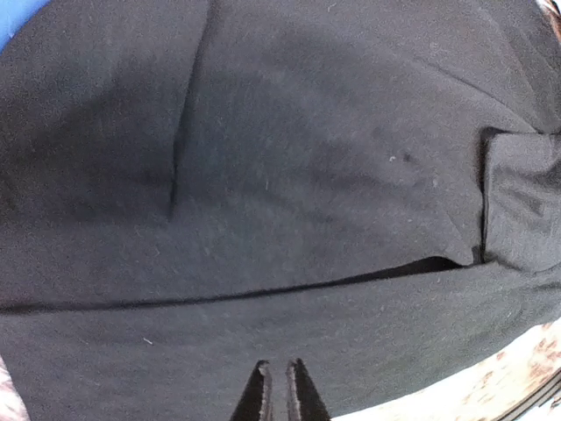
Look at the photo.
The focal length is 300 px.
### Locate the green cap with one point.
Not visible

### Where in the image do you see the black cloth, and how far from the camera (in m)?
column 307, row 174, 0.19m

